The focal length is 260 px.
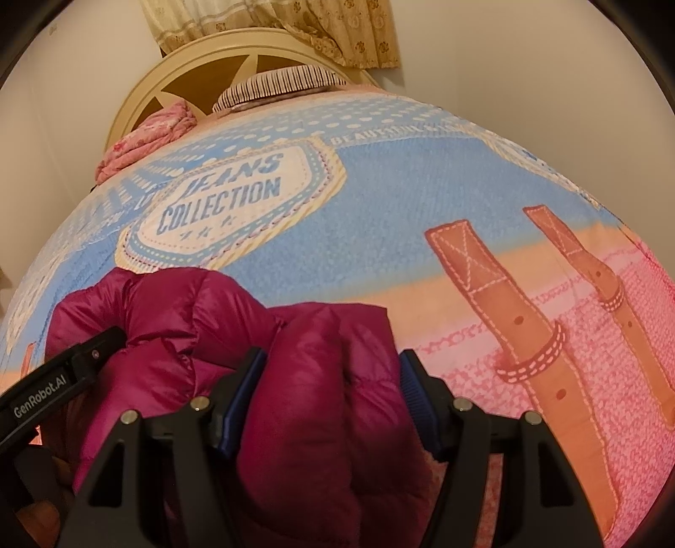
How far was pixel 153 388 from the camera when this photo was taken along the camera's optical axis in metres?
0.087

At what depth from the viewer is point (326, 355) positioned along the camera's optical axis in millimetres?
96

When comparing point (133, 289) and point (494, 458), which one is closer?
point (494, 458)

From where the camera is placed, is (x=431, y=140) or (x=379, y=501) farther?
(x=431, y=140)

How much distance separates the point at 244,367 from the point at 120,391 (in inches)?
2.73

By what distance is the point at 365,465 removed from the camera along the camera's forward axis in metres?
0.078

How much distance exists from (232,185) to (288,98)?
0.999 m

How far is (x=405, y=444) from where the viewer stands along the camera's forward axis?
84mm

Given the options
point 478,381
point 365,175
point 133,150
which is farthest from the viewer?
point 133,150

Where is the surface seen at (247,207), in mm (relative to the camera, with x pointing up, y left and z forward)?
(91, 92, 272)

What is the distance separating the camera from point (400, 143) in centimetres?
34.1

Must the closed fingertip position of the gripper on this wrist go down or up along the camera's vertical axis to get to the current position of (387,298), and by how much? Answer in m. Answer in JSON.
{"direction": "up", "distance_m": 0.030}

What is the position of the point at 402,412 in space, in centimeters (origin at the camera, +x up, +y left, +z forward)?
(-4.9, -2.9, 9.0)

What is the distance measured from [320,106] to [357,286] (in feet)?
2.416

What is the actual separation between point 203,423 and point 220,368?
0.045 m

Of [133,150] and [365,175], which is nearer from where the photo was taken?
[365,175]

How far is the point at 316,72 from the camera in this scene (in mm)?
905

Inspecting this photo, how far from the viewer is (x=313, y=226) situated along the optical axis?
22.5 cm

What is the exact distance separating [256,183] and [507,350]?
1.055 feet

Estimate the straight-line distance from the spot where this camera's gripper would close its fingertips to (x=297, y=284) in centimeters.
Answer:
6.9

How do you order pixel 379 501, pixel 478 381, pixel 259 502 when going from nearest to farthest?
pixel 259 502 < pixel 379 501 < pixel 478 381

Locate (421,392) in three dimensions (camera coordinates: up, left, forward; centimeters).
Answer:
(-3.6, -3.2, 8.1)

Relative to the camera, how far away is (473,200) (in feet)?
0.724

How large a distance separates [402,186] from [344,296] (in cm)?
15.8

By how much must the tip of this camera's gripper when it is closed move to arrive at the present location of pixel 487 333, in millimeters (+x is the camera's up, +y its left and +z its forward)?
(9, -92, 2)

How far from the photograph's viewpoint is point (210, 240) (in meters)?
0.240

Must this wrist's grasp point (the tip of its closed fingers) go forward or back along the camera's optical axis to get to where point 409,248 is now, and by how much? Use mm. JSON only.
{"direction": "forward", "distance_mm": 59}
